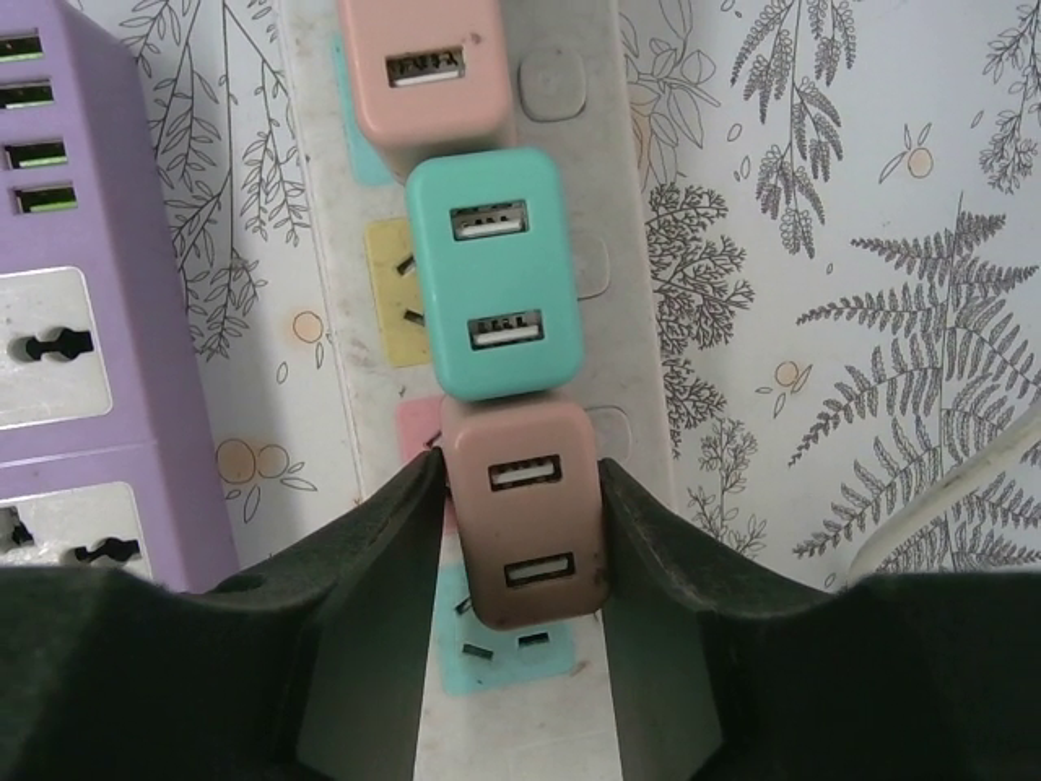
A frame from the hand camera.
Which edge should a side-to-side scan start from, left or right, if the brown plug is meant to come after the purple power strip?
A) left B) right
A
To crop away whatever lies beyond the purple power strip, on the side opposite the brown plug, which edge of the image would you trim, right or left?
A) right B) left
B
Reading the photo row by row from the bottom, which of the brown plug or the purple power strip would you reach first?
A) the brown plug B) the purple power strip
A
